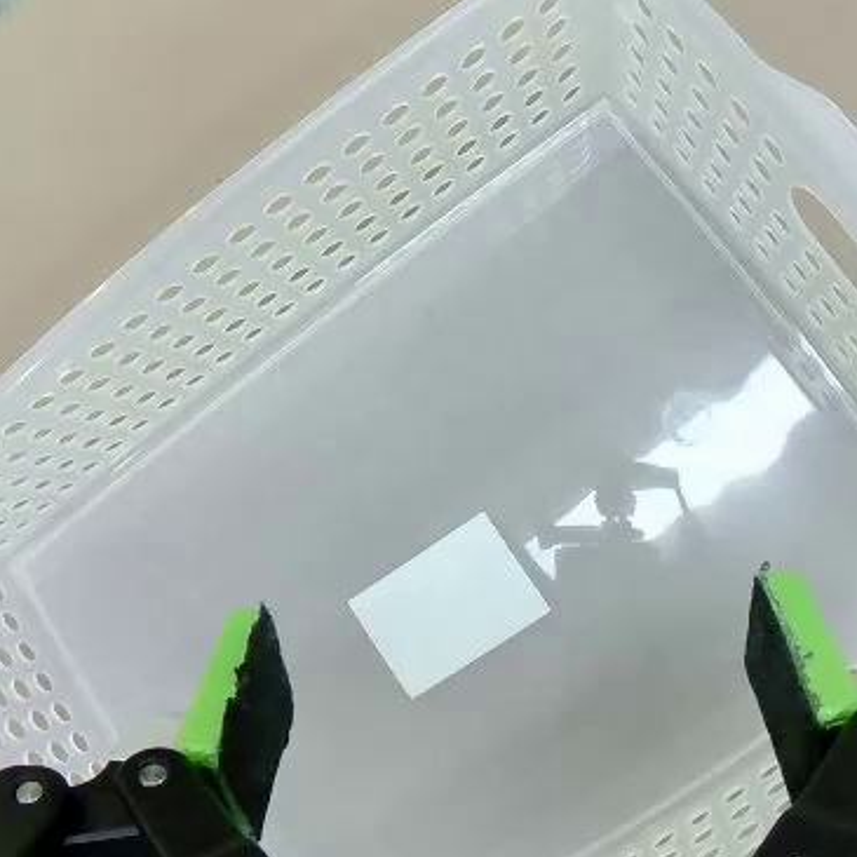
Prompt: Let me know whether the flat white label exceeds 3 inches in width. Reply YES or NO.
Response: NO

